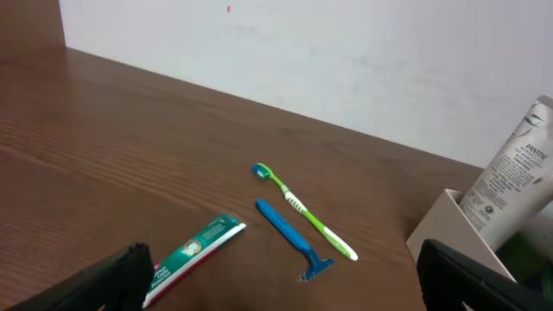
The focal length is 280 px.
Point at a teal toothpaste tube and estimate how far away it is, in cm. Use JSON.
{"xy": [225, 227], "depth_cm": 29.4}
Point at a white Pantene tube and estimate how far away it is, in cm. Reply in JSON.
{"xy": [507, 197], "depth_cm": 25.2}
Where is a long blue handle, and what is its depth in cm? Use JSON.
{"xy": [296, 240], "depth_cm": 29.8}
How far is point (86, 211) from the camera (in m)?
0.28
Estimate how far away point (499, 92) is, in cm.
53.0
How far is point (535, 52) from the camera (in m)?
0.49
